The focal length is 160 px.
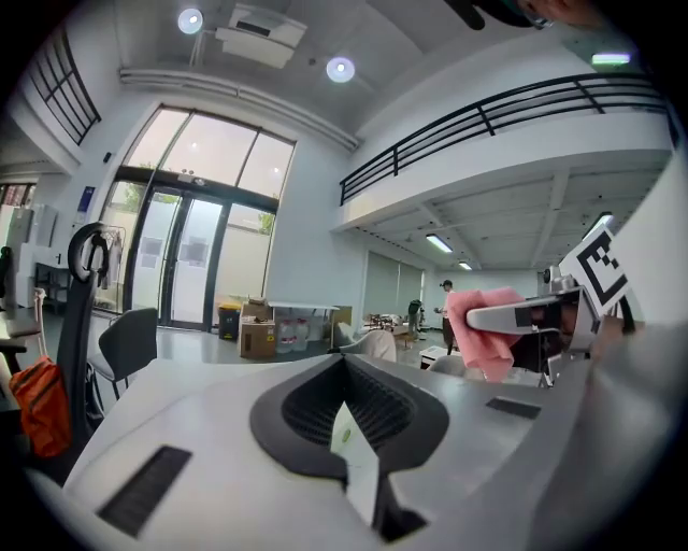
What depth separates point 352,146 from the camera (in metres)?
3.540

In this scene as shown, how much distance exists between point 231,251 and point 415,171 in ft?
10.834

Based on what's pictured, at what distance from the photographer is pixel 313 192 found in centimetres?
333.6

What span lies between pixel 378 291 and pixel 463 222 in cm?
277.8

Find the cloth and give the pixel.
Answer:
[490, 353]

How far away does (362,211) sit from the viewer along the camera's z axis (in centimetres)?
271.9

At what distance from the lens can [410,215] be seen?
9.515 feet

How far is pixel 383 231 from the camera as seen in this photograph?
156.52 inches

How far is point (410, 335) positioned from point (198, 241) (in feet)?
18.502

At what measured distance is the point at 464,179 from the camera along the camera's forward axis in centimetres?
139.8

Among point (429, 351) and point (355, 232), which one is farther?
point (355, 232)

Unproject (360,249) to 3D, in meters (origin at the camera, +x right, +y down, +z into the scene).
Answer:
(0.469, -0.678, 4.091)

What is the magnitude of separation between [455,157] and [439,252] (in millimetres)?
3844

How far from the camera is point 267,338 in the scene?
6.881ft

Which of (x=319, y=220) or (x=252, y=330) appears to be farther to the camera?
(x=319, y=220)

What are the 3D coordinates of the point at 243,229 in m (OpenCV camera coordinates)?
(-1.897, -0.884, 2.788)

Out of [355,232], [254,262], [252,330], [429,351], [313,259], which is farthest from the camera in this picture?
[355,232]

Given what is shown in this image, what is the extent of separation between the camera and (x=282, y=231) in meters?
2.978
